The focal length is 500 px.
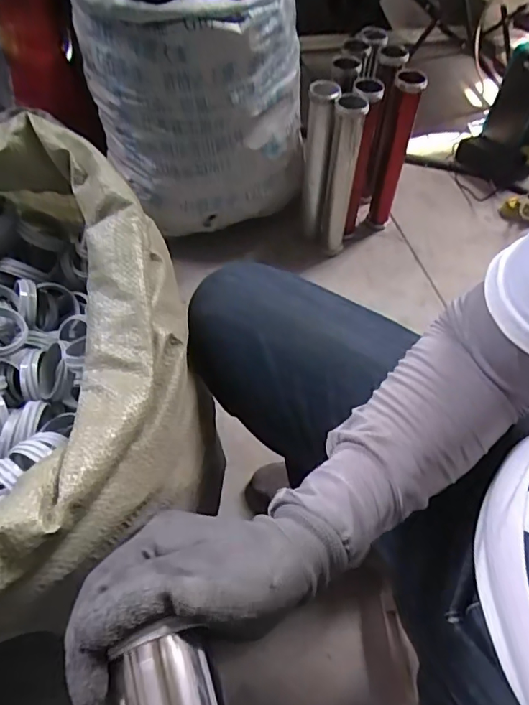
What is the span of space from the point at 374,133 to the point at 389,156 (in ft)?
0.497

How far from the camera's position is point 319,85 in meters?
0.903

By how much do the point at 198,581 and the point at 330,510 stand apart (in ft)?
0.307

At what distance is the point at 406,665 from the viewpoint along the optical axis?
0.708 meters

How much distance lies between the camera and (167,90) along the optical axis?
848mm

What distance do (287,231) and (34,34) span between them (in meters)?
0.677

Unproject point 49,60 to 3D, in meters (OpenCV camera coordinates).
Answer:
(-0.477, -0.651, 1.116)

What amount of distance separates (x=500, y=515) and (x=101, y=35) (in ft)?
2.953

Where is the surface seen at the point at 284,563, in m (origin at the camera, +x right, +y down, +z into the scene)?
(0.011, 0.116, 0.277)

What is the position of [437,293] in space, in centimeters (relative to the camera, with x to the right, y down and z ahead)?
(38.2, -13.2, 110.2)

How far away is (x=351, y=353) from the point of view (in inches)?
18.35

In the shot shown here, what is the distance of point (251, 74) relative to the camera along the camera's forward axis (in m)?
0.868

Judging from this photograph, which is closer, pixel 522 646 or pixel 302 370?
pixel 522 646

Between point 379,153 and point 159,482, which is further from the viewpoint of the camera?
point 379,153

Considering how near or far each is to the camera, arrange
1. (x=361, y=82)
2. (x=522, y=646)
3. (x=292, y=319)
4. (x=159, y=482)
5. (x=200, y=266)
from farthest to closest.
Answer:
(x=200, y=266) → (x=361, y=82) → (x=292, y=319) → (x=159, y=482) → (x=522, y=646)

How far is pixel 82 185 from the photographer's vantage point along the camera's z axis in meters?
0.495

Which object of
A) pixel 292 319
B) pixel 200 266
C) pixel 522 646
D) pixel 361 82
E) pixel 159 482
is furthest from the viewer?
pixel 200 266

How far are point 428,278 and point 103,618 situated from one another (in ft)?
3.410

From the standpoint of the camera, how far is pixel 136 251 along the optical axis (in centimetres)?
44.7

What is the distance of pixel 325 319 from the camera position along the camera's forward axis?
47.6cm

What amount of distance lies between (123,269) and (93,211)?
0.081 metres

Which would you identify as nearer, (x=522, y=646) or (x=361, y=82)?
(x=522, y=646)

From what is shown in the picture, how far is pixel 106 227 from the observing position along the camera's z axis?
453 mm
